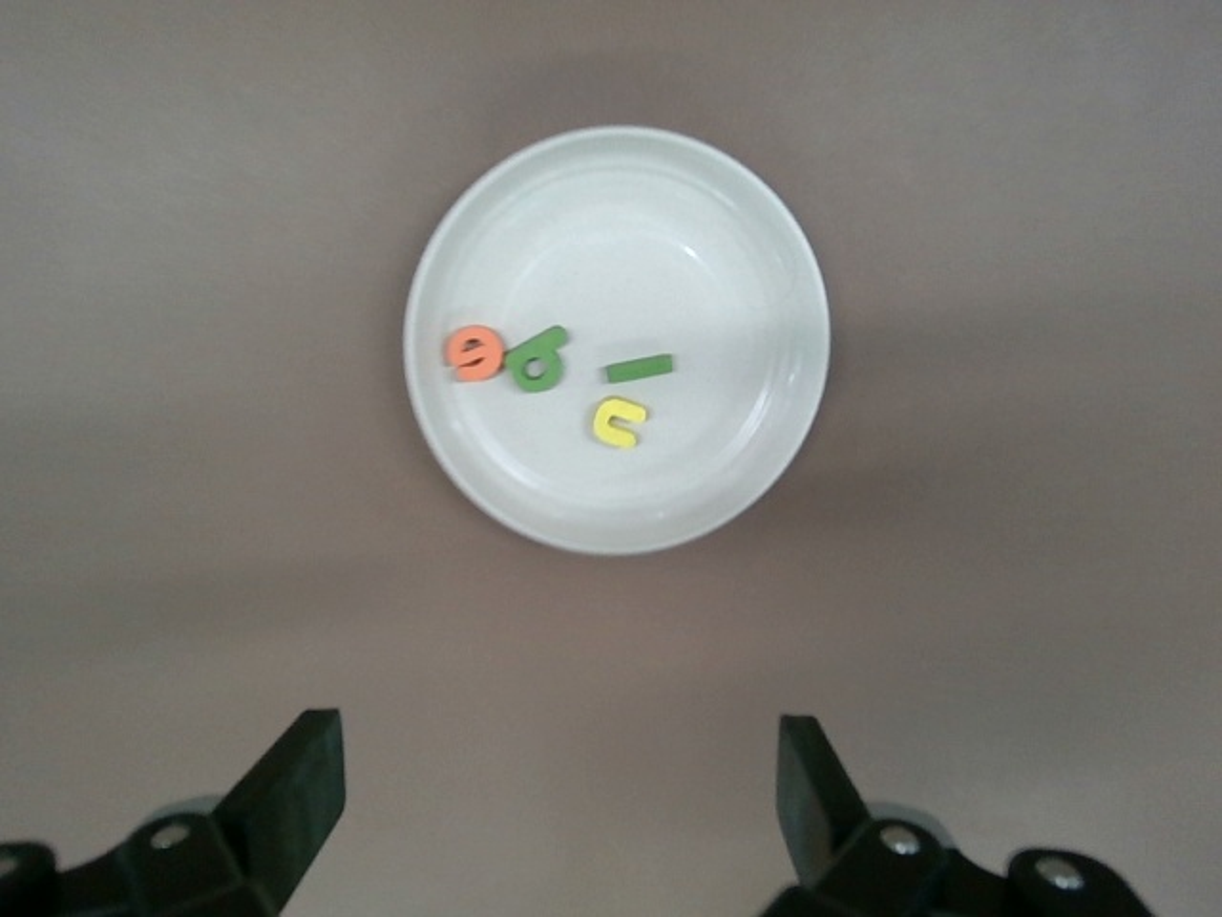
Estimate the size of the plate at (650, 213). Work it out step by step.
Actual size: about 20.7 cm
Edge pixels: (464, 493), (768, 189)
Size in pixels = sqrt((768 - 464)^2 + (493 - 189)^2) = 430 px
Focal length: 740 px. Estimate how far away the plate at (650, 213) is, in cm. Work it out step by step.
Distance = focal length * actual size / size in pixels = 740 * 20.7 / 430 = 35.6 cm
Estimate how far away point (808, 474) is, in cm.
40.3
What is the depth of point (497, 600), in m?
0.406
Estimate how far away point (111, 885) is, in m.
0.098
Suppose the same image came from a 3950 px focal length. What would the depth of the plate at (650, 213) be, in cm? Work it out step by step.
Distance = focal length * actual size / size in pixels = 3950 * 20.7 / 430 = 190.2 cm
